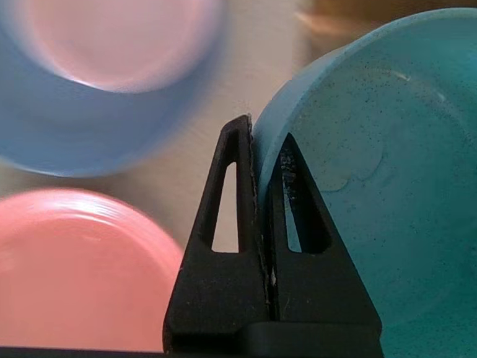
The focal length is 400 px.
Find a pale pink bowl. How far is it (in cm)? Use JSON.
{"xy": [113, 8], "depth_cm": 29.0}
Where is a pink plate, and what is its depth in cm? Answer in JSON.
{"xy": [45, 275], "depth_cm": 28.1}
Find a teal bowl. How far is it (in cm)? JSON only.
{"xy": [441, 194], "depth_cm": 17.9}
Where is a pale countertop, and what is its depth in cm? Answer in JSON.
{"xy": [262, 33], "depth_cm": 30.4}
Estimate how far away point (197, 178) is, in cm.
30.1
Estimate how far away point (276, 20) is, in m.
0.306
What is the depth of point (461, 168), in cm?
17.7
